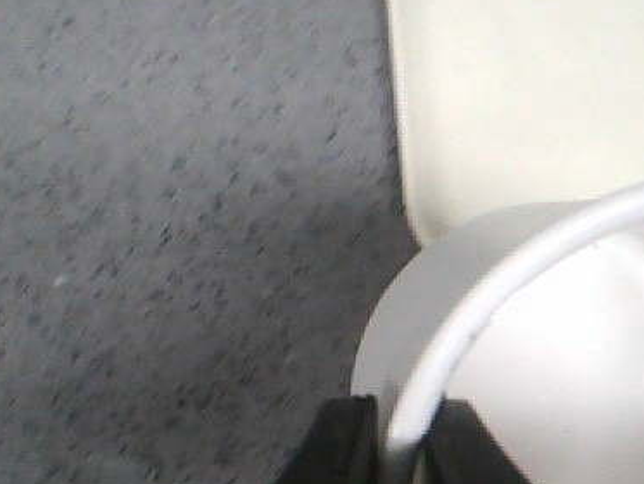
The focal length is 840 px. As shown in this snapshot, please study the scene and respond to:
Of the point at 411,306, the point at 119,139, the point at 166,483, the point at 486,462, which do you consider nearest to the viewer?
the point at 486,462

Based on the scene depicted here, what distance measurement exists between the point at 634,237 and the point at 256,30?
0.537 feet

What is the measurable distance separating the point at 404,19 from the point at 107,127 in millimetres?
109

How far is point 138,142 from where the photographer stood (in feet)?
0.928

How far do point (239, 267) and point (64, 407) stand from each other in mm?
67

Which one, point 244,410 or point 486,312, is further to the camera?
point 244,410

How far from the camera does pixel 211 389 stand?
0.269m

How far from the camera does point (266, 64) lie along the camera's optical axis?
11.63 inches

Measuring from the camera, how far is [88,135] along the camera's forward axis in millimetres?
281

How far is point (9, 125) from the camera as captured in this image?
0.911 ft

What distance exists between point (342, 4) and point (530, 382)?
169mm

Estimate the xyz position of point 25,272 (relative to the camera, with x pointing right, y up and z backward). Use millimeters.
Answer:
(-90, -9, -269)

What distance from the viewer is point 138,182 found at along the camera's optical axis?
0.918 ft

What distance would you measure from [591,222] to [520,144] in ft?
0.656

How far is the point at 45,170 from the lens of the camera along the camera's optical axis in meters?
0.276

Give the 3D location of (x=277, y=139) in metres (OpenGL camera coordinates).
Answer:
(-0.015, 0.035, -0.290)

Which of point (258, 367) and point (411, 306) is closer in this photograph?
point (411, 306)

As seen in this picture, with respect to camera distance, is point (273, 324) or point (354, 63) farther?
point (354, 63)

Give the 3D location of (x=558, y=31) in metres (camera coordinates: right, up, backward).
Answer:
(0.089, 0.079, -0.314)

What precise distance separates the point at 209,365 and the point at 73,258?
5.4 cm

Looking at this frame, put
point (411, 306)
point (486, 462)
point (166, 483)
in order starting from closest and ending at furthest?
point (486, 462) → point (411, 306) → point (166, 483)

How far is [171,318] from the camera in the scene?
27.2 cm

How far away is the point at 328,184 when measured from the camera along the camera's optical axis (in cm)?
29.0
